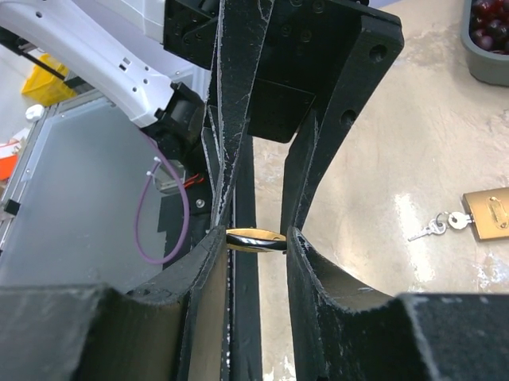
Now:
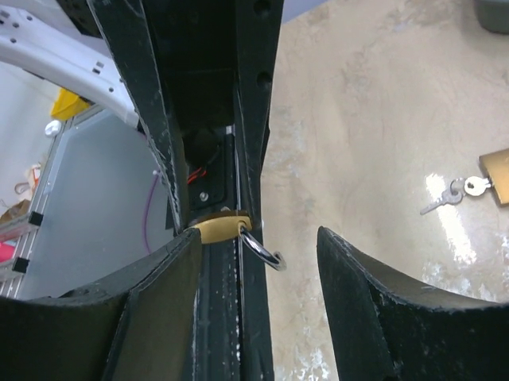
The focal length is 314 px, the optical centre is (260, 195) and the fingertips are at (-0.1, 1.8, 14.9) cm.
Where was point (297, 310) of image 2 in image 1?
[287, 322]
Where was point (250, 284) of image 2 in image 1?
[241, 293]
